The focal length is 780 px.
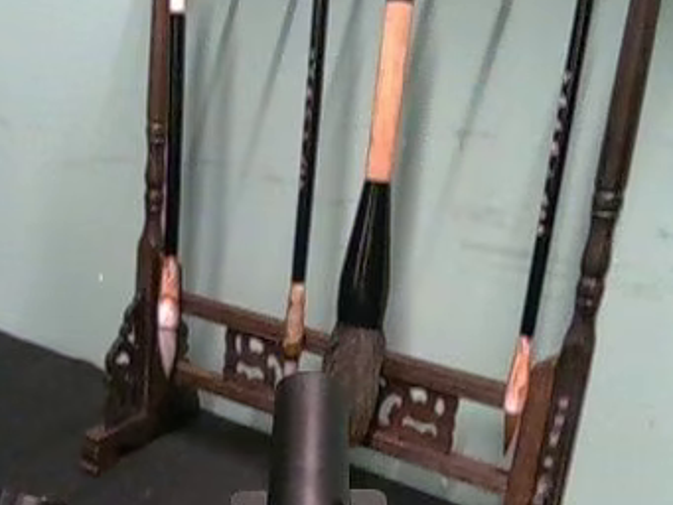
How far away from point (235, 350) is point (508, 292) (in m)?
0.158

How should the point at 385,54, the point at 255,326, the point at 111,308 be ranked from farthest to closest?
the point at 111,308, the point at 255,326, the point at 385,54

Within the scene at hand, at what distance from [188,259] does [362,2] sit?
21.0 centimetres

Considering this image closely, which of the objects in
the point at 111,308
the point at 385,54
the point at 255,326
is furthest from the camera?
the point at 111,308

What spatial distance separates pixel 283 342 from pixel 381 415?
0.066m

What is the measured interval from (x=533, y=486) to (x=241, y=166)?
26.0 cm

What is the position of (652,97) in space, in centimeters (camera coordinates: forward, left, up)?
(37.7, -14.7, 7.2)

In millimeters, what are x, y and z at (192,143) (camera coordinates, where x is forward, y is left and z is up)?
(514, 96, 73)

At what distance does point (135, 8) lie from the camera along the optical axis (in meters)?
0.522

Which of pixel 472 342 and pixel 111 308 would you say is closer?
pixel 472 342

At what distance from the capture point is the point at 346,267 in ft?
1.259

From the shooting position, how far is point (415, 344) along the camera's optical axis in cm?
46.2

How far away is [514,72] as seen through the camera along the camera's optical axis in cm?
40.5

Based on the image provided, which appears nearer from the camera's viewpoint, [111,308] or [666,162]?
[666,162]

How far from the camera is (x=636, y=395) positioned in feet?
1.333

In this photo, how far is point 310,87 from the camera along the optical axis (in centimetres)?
38.2

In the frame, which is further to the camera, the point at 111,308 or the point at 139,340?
the point at 111,308

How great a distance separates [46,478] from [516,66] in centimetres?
35.3

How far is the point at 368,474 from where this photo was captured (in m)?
0.487

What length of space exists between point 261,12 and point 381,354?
22.2cm

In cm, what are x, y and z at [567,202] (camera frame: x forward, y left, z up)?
(40.6, -11.7, 2.5)

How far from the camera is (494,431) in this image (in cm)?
44.4

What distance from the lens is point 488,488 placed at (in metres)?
0.392
